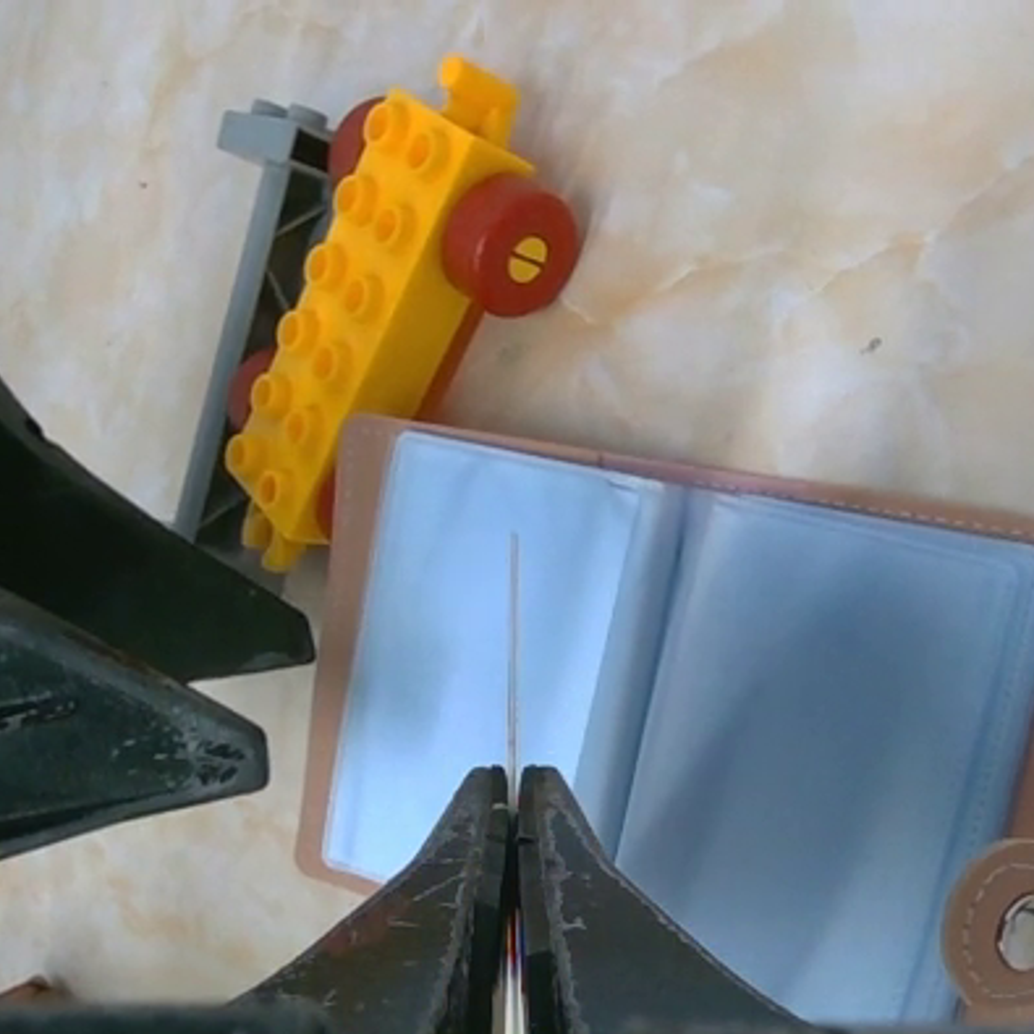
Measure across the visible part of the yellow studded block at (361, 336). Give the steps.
Actual size: about 11.9 cm
Endpoints: (262, 556), (483, 70)
Size in pixels = sqrt((483 - 262)^2 + (556 - 70)^2) = 534 px
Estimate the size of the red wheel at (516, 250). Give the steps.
Actual size: about 2.7 cm
Endpoints: (453, 208), (564, 282)
Size in pixels = sqrt((564 - 453)^2 + (282 - 208)^2) = 133 px
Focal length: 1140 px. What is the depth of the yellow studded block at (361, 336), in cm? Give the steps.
Depth = focal length * actual size / size in pixels = 1140 * 11.9 / 534 = 25.4 cm
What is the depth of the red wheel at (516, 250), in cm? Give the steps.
Depth = focal length * actual size / size in pixels = 1140 * 2.7 / 133 = 23.1 cm
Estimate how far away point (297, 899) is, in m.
0.295
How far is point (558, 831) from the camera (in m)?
0.116
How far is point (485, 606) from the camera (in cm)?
22.4
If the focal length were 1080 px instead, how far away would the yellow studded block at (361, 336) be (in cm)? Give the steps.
Depth = focal length * actual size / size in pixels = 1080 * 11.9 / 534 = 24.1 cm
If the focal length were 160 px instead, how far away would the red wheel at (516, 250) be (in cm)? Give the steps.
Depth = focal length * actual size / size in pixels = 160 * 2.7 / 133 = 3.2 cm
